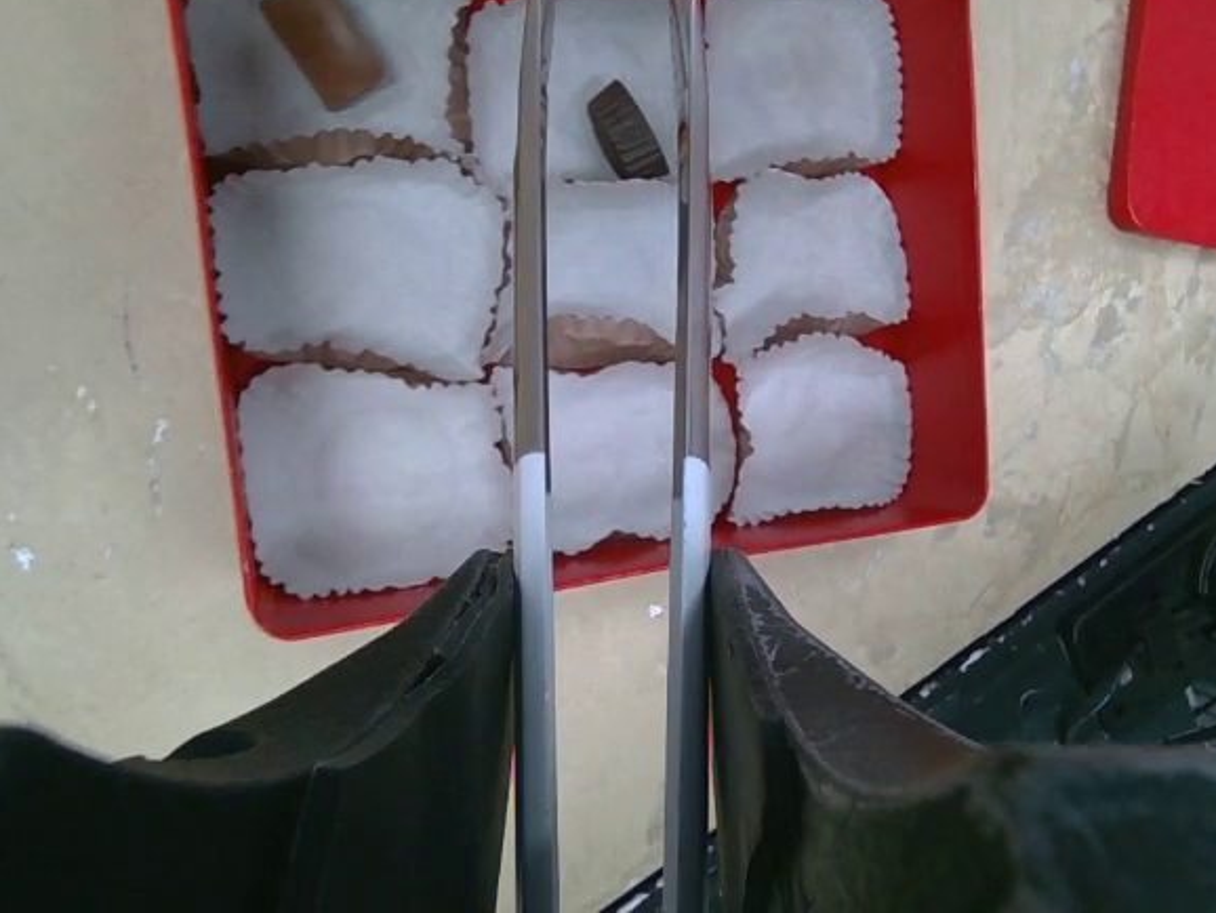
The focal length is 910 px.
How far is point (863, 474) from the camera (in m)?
0.362
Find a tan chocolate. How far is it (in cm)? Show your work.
Position in the image: (322, 41)
Edge pixels: (295, 59), (354, 21)
Size in pixels = sqrt((354 - 295)^2 + (59 - 21)^2) = 70 px
Real size ≈ 2.1 cm
Distance = focal length * real size / size in pixels = 910 * 2.1 / 70 = 27.3 cm
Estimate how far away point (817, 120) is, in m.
0.352
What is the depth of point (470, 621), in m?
0.107
